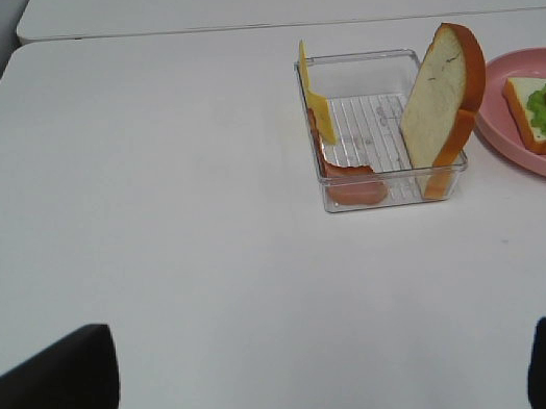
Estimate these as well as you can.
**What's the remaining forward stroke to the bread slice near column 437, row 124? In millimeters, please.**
355 millimeters.

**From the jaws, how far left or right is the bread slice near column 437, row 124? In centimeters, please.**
Right 10.6 centimeters.

